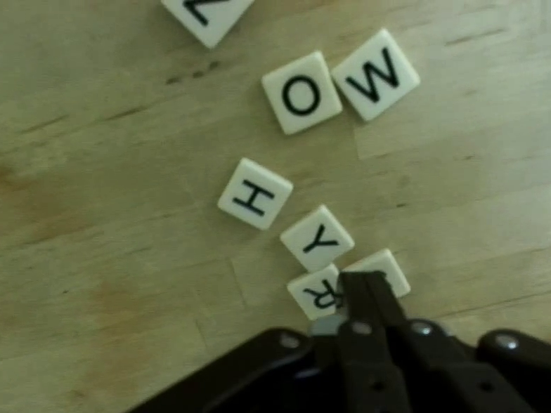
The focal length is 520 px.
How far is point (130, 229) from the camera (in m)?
0.180
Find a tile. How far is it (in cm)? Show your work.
Pixel: (300, 90)
Endpoints: (289, 63), (317, 123)
Size in pixels = sqrt((317 - 289)**2 + (123 - 63)**2) = 66 px
Actual size ~ 1.9 cm
Depth = focal length * actual size / size in pixels = 520 * 1.9 / 66 = 15.0 cm
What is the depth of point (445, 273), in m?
0.183
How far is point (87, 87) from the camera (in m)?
0.155
